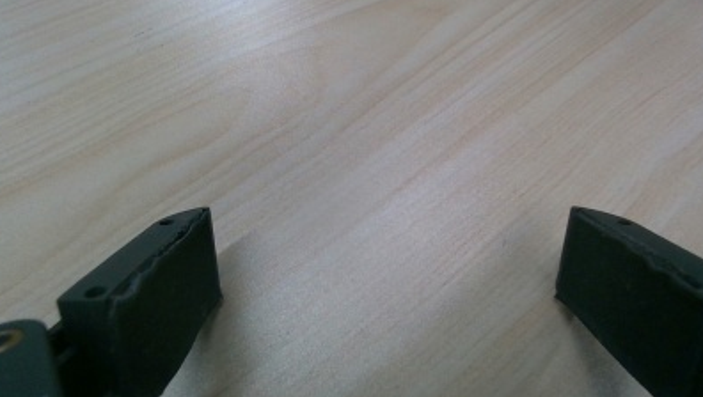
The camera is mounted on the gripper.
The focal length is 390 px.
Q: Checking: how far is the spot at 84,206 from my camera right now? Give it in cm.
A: 10.9 centimetres, roughly.
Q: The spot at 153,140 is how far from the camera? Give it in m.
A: 0.121 metres from the camera.
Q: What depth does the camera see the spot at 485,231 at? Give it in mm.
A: Its depth is about 108 millimetres.
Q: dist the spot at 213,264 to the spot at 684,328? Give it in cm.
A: They're about 8.6 centimetres apart.
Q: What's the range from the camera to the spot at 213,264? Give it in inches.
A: Close to 3.4 inches.
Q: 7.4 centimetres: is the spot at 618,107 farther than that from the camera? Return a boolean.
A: true
